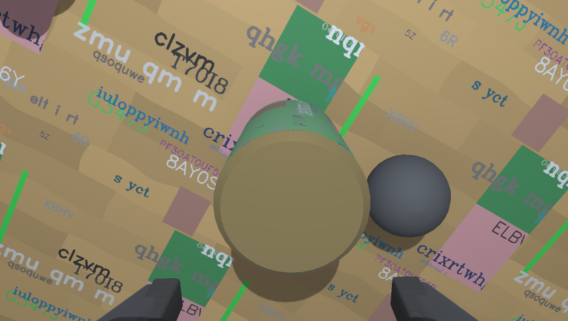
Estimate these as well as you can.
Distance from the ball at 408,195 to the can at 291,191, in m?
roughly 0.095 metres

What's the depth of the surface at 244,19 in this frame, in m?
roughly 0.249 metres

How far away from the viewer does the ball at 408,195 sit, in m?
roughly 0.227 metres

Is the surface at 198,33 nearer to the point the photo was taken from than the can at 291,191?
no

